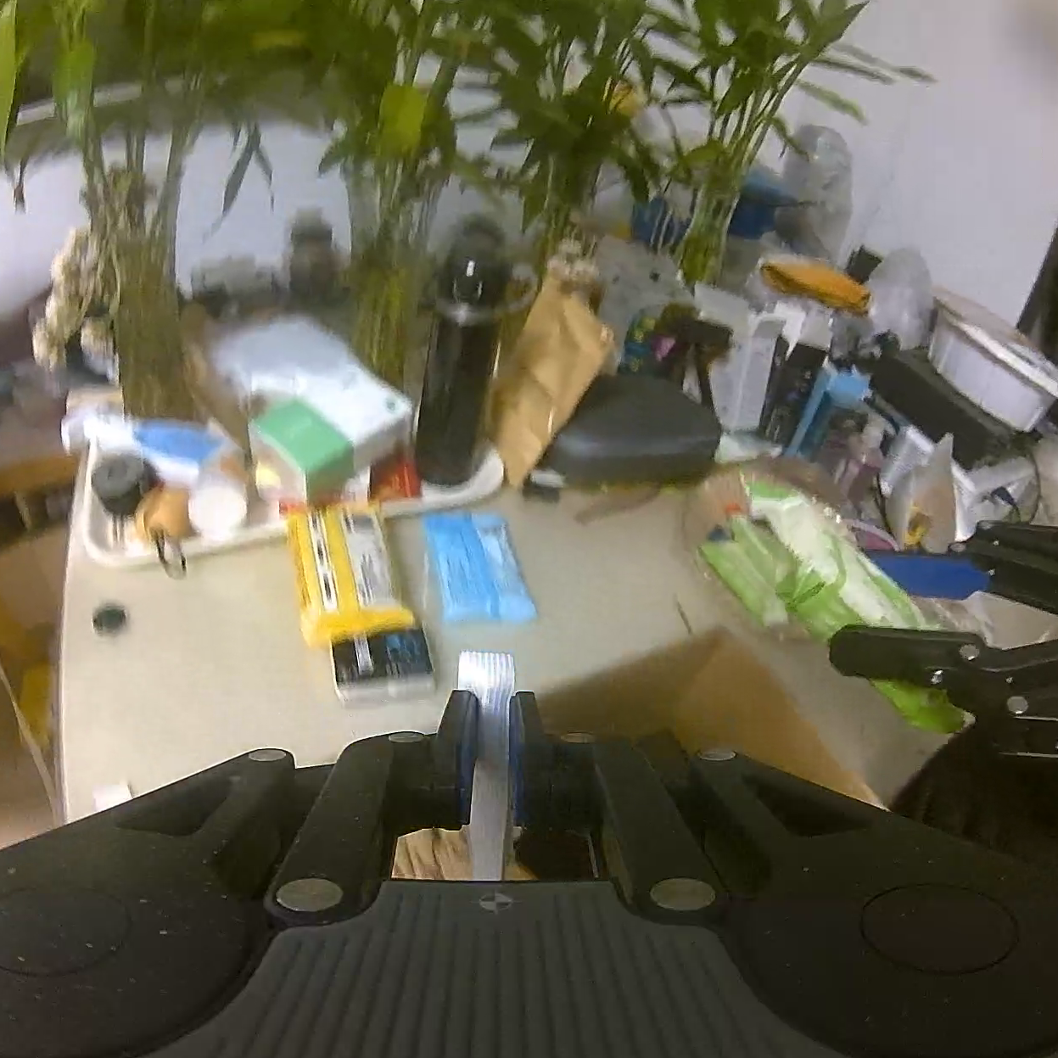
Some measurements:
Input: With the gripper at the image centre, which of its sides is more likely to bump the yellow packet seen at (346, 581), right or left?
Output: Left
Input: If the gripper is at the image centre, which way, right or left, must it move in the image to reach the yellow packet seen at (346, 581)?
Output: Left
